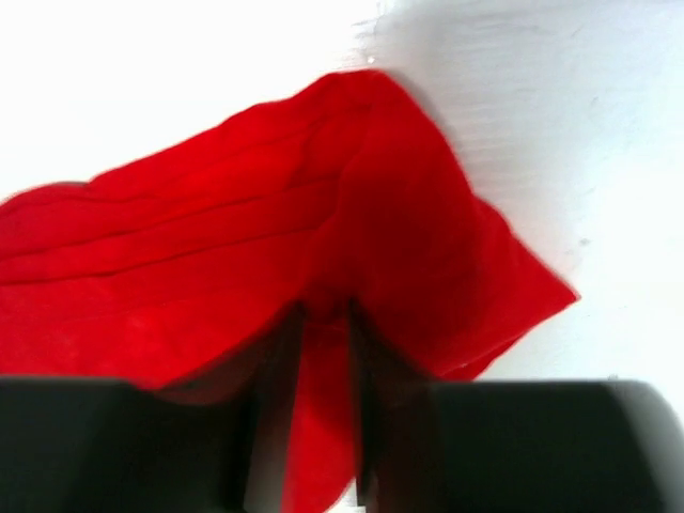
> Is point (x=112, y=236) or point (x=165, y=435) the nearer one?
point (x=165, y=435)
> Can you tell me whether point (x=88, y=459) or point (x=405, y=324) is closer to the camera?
point (x=88, y=459)
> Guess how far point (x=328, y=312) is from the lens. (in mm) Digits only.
152
